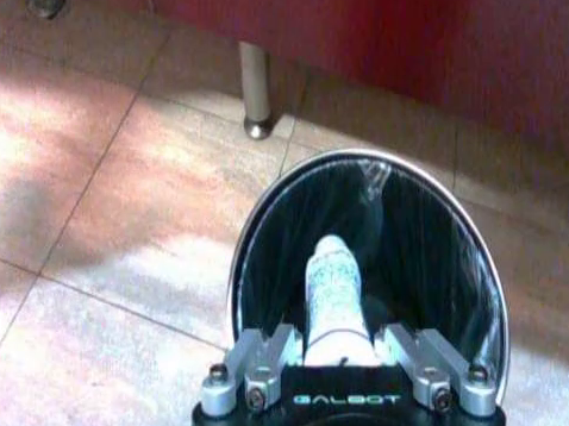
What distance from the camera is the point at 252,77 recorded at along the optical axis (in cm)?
64.5

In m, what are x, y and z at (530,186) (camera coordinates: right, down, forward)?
(0.461, -0.037, 0.692)

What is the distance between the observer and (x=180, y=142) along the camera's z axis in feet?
2.38

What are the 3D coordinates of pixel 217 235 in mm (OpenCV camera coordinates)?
(-110, 27, 652)

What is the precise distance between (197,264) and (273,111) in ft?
0.88

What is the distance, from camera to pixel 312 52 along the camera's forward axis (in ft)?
1.69

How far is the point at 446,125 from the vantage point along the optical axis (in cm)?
74.5

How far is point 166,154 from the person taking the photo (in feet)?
2.35

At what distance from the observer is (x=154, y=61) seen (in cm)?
80.5

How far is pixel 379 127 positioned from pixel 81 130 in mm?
554

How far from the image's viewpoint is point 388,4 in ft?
1.42

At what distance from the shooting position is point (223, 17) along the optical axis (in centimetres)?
52.7

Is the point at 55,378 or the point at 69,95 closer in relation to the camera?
the point at 55,378

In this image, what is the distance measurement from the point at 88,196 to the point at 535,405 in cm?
74.4

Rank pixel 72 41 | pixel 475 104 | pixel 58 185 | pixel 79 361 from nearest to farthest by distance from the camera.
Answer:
pixel 475 104
pixel 79 361
pixel 58 185
pixel 72 41

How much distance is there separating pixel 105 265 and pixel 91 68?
340 millimetres

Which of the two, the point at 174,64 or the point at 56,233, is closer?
the point at 56,233
